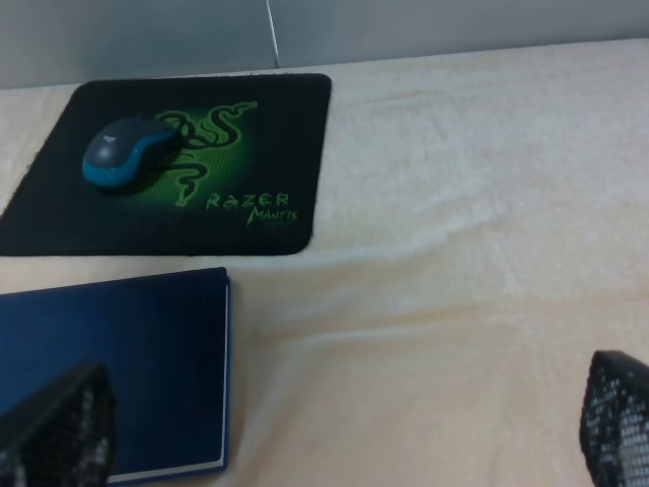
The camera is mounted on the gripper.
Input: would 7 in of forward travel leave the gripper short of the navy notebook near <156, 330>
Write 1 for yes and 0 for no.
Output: 1
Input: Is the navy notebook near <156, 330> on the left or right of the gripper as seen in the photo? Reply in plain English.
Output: To bring the tool in line with the navy notebook near <156, 330>, nudge it left.
